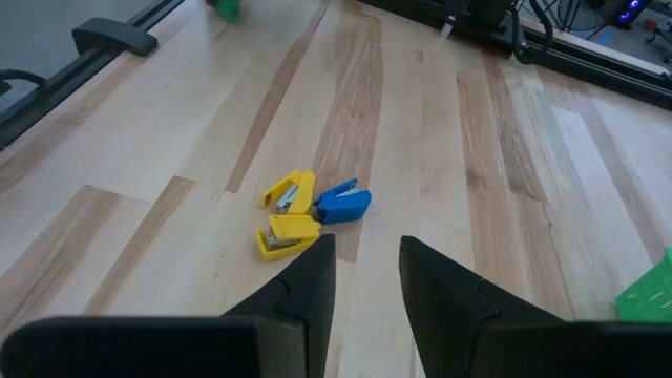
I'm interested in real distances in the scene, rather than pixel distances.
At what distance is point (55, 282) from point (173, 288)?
0.186ft

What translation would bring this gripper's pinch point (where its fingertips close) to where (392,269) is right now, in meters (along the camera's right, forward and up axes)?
(0.027, 0.120, -0.034)

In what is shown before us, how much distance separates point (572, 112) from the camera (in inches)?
17.20

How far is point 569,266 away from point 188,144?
12.21 inches

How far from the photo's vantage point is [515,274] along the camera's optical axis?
25.3 cm

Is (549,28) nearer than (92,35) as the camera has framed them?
No

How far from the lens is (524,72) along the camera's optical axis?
474 millimetres

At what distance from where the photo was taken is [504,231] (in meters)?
0.277

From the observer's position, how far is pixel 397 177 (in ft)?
0.930

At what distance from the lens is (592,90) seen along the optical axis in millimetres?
496

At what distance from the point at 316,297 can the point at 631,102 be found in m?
0.643

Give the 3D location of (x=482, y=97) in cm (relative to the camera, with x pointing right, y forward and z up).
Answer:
(17.2, 40.3, 11.1)

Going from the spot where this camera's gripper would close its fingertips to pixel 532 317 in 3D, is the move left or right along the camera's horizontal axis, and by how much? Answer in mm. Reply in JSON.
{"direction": "right", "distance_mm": 23}

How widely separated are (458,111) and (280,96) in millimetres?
191

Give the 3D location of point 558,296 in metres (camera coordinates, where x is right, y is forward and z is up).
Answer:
(0.163, 0.250, -0.078)

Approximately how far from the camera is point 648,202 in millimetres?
355

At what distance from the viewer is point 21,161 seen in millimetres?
208

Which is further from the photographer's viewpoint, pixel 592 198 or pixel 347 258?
pixel 592 198

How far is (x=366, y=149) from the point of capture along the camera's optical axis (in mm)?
295

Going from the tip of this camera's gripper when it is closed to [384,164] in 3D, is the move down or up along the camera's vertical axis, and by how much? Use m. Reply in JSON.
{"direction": "up", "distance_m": 0.041}

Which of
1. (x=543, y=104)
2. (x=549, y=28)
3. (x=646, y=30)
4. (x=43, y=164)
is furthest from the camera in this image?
(x=646, y=30)

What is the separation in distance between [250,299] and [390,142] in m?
0.260

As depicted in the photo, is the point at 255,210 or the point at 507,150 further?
the point at 507,150

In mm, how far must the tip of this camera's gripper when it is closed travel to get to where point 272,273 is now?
113

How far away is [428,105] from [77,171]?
31.1 cm

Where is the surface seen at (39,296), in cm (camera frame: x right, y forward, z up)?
(-14.7, 16.8, -5.2)

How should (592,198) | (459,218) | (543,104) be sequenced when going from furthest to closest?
(543,104) → (592,198) → (459,218)
